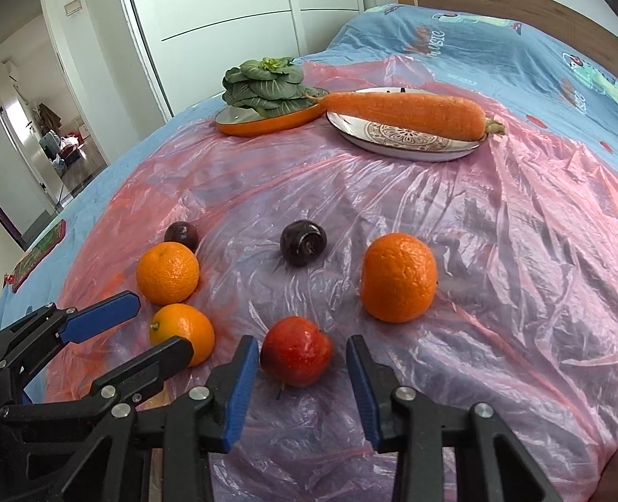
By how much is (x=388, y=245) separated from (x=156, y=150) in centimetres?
35.2

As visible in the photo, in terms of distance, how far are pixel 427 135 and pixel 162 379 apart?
30.7 cm

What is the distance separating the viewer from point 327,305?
144 millimetres

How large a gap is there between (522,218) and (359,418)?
173 millimetres

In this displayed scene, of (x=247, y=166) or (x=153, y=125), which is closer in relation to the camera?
(x=247, y=166)

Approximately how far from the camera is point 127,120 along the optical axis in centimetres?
106.6

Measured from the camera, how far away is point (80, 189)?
7.125 ft

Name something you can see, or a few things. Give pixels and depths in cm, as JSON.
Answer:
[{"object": "red fruit", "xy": [298, 357], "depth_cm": 11.2}]

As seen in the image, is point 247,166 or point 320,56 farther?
point 320,56

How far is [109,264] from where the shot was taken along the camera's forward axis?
18.6cm

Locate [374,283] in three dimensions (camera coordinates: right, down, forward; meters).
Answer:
(0.031, 0.015, 0.125)

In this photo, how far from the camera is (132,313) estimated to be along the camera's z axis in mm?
145

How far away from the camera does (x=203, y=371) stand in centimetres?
13.2

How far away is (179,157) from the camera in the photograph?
0.297 m

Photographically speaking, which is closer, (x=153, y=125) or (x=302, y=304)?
(x=302, y=304)

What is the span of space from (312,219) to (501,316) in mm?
137

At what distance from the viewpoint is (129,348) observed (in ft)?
0.462

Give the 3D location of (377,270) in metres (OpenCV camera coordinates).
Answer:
(0.032, 0.009, 0.124)
